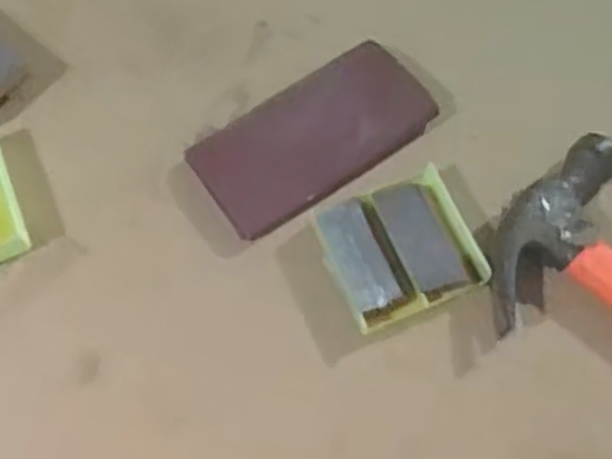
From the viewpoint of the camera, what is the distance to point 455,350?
1.214 feet

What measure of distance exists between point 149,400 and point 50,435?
0.154 ft

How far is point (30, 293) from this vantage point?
382 mm

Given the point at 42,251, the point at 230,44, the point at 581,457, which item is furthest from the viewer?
the point at 230,44

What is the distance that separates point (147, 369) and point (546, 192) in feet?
0.657

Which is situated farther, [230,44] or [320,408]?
[230,44]

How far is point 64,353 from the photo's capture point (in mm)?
372

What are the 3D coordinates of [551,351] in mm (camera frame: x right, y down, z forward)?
(110, 55, 367)

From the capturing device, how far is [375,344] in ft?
1.216

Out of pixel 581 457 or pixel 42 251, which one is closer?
pixel 581 457

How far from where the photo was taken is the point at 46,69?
1.395 ft

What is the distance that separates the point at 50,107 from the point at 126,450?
7.14 inches

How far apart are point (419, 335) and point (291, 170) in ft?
0.322

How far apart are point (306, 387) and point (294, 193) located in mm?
91

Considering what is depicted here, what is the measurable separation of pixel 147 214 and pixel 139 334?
0.196 ft

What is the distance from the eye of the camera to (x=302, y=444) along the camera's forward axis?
35.9 cm

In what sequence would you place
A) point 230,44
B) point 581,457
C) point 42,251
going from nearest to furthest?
point 581,457 → point 42,251 → point 230,44

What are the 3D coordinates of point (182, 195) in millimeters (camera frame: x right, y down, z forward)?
(-61, -17, 397)

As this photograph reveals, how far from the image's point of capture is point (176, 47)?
435 millimetres

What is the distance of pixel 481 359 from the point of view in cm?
36.9

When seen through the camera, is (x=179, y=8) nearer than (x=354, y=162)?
No

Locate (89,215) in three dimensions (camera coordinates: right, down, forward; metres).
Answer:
(-0.107, -0.007, 0.396)

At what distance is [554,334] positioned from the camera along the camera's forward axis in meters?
0.371
